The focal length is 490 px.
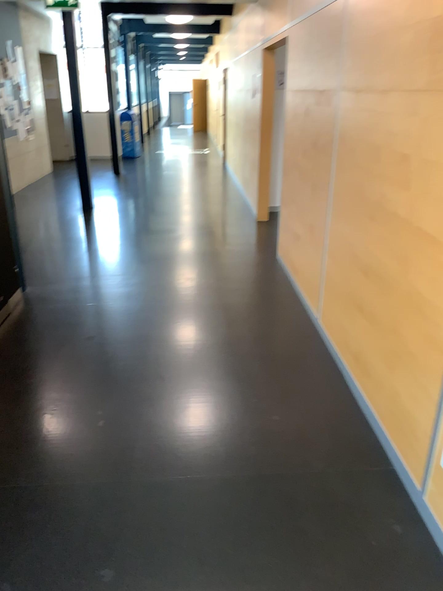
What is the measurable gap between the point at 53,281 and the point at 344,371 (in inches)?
106

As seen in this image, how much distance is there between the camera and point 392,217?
2.13m

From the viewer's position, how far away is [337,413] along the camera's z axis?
2.57 meters

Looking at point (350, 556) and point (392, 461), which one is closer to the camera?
point (350, 556)

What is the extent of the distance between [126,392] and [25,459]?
0.66 meters

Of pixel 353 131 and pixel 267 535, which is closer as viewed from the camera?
pixel 267 535

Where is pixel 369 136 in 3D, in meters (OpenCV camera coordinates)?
(0.72, -0.74, 2.37)

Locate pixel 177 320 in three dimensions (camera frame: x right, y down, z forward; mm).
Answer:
(-314, 234, 3605)

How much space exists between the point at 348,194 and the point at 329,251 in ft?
1.58

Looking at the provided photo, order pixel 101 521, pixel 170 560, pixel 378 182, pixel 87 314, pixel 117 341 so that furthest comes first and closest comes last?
1. pixel 87 314
2. pixel 117 341
3. pixel 378 182
4. pixel 101 521
5. pixel 170 560

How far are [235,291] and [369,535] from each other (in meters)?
2.50

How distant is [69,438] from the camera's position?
2.36m

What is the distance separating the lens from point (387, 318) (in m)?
2.21

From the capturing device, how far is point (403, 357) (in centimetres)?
206

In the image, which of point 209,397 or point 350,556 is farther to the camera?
point 209,397

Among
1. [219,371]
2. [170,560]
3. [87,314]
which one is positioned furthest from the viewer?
[87,314]

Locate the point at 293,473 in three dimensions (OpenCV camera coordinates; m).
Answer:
(0.32, 0.81, 2.16)

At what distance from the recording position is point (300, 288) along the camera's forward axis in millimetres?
3979

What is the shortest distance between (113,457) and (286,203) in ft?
8.90

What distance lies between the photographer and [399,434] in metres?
2.12

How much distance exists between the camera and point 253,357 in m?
3.12

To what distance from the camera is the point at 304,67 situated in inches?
143

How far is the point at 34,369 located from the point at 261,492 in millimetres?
1611
